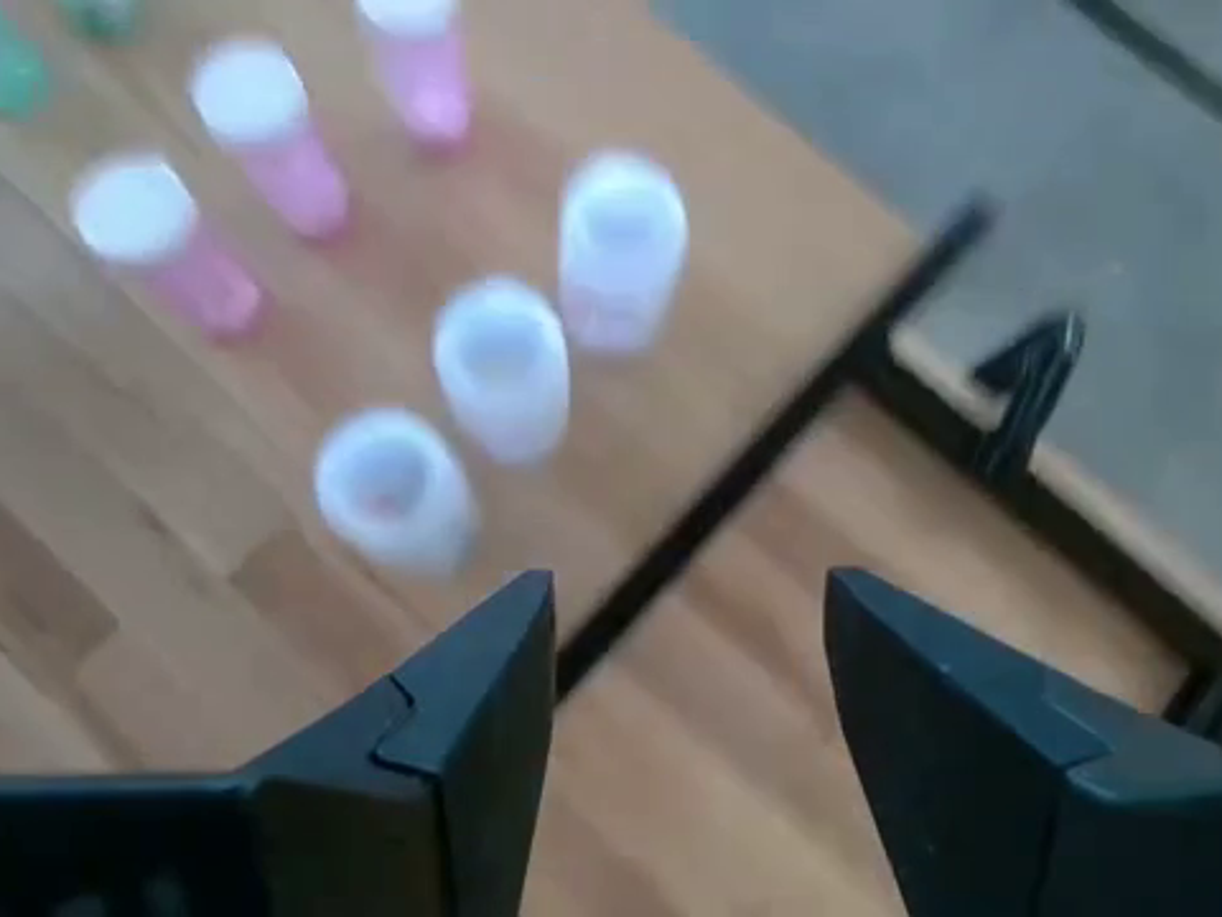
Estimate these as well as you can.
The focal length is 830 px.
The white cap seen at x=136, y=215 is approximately 2.9cm in width.
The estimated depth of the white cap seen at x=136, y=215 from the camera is 19.8cm.
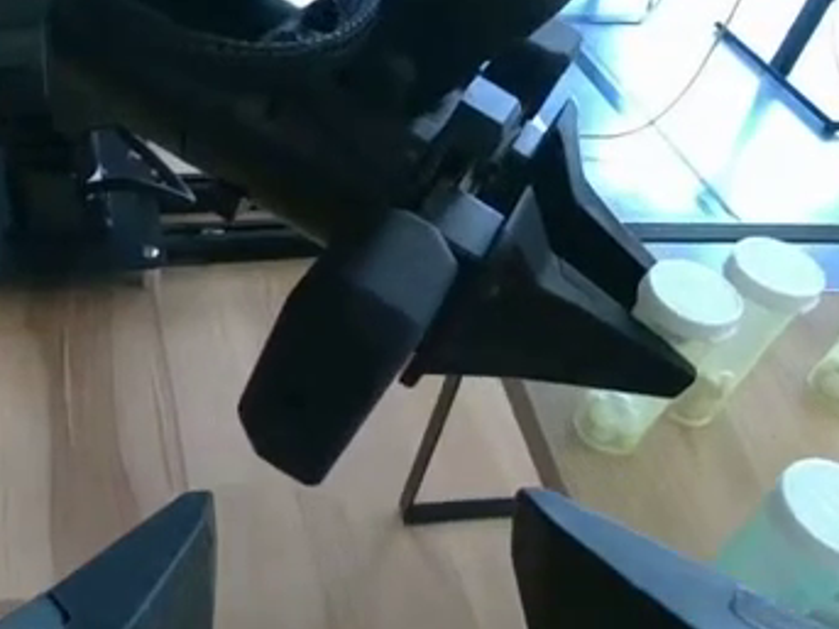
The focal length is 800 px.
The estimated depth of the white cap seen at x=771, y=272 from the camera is 23.8cm.
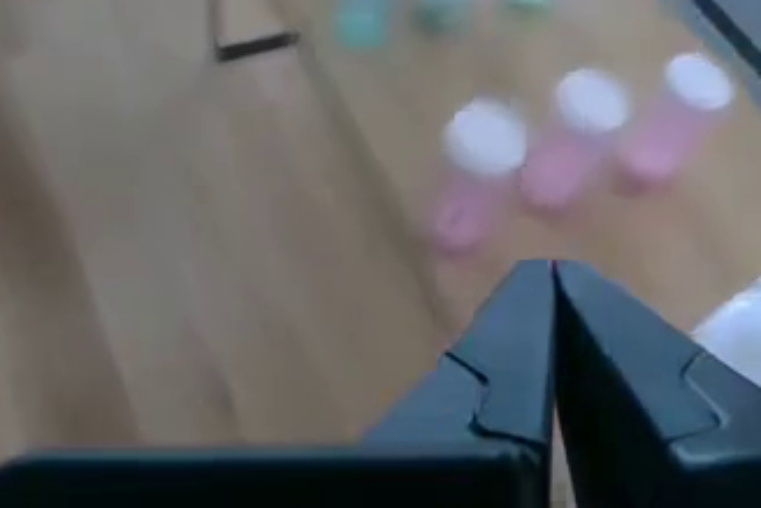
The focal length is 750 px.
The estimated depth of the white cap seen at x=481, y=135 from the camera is 24.7cm.
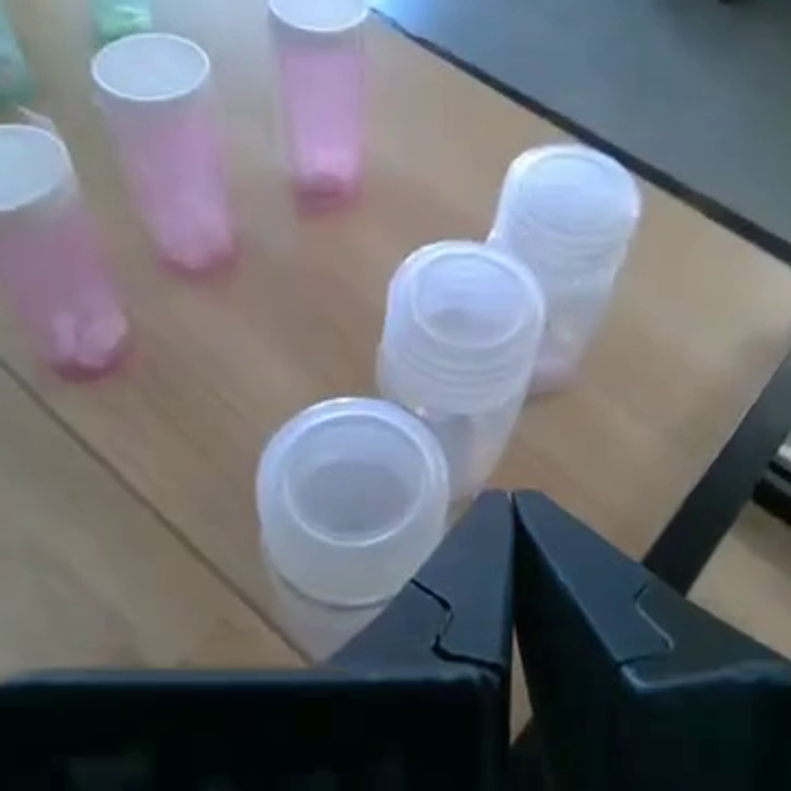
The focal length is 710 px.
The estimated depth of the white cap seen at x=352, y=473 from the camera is 12.9cm.
